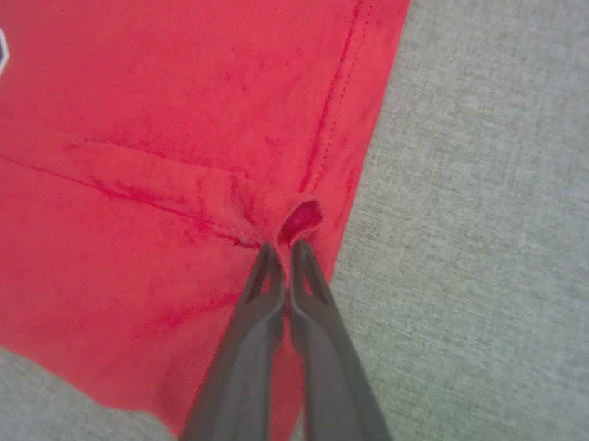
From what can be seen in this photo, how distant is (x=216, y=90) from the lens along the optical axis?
0.125 meters

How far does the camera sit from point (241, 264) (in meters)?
0.113

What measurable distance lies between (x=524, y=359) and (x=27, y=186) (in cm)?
17.5

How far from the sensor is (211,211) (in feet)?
0.375

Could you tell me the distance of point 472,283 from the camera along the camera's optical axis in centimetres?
10.8

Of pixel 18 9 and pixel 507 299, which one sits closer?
pixel 507 299

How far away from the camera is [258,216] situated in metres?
0.108

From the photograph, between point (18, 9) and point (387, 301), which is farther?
point (18, 9)

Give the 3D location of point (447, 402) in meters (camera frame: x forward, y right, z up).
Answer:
(0.103, 0.044, -0.052)

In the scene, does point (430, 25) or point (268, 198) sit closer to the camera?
point (268, 198)

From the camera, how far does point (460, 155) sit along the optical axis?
116 millimetres

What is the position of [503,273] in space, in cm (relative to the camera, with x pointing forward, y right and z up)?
(10.8, 6.2, -1.6)

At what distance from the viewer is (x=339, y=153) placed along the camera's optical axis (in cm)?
11.6

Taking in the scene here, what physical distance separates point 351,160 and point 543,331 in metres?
0.075

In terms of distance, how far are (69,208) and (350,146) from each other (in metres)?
0.102

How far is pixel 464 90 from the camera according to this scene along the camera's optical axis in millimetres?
121

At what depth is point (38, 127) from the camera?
0.414 ft

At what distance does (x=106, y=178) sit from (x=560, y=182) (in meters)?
0.149

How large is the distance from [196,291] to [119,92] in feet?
0.266

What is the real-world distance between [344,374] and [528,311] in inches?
2.89

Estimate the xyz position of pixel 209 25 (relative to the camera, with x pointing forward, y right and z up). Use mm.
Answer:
(130, -32, 74)
